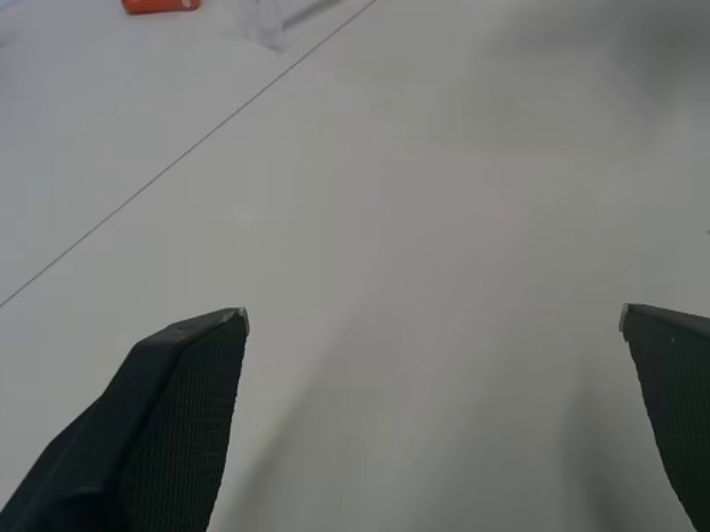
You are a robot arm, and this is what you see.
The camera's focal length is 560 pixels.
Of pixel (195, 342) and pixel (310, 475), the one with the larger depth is pixel (310, 475).
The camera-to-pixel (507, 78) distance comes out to 24.6 centimeters.
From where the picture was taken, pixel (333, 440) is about 14.2 centimeters away.
